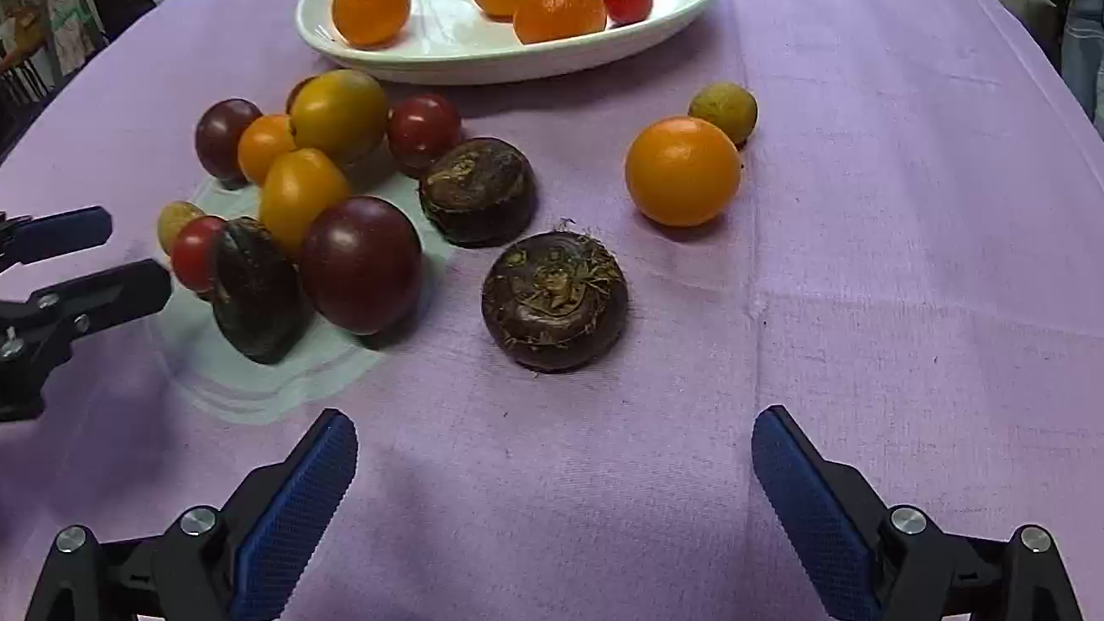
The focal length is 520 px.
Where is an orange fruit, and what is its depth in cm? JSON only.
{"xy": [681, 169], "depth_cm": 15.6}
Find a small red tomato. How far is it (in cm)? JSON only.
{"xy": [425, 123], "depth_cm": 19.0}
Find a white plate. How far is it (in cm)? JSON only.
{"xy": [448, 40], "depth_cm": 25.9}
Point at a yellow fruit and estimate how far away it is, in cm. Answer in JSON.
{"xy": [341, 113], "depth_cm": 17.2}
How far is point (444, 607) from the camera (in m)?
0.108
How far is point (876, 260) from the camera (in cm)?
15.7
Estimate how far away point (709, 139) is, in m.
0.157
